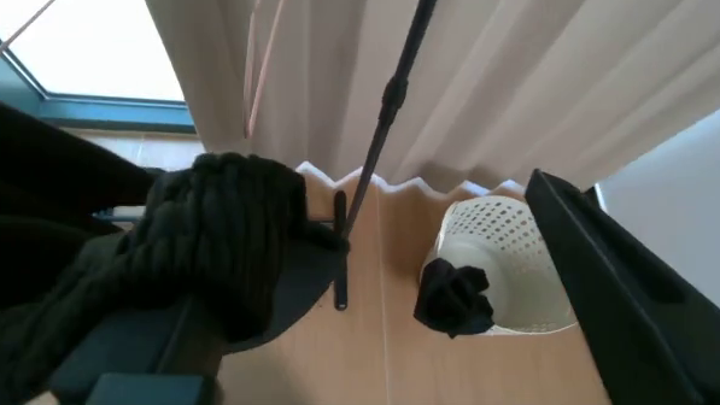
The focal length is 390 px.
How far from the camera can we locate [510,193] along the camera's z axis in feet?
4.98

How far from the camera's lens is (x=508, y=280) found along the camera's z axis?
1.36 meters

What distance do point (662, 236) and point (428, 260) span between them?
2.457ft

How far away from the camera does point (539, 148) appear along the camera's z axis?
4.073ft

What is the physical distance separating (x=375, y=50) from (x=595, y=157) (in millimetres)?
907

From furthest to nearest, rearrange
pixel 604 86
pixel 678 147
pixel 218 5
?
1. pixel 678 147
2. pixel 604 86
3. pixel 218 5

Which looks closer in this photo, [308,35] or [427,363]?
[308,35]

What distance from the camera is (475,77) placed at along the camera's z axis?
928mm

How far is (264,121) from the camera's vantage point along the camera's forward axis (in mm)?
1034

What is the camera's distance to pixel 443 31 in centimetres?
81.0

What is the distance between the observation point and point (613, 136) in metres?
1.17

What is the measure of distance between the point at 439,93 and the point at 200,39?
1.795 feet

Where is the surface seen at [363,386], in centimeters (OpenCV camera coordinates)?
(1.1, 56.7, 120.3)

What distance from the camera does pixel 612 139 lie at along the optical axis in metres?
1.19

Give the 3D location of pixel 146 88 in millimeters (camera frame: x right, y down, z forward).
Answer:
(-728, -388, 1334)

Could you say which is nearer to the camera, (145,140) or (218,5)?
(218,5)

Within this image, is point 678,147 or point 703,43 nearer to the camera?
point 703,43

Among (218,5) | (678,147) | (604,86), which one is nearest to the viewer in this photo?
(218,5)

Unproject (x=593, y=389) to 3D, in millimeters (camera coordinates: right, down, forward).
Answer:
(796, 639, 1310)

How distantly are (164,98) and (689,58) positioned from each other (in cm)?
152.1

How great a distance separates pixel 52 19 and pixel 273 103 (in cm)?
68.7

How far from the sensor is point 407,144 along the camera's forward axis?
1.18 meters

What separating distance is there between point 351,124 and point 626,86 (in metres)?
0.70
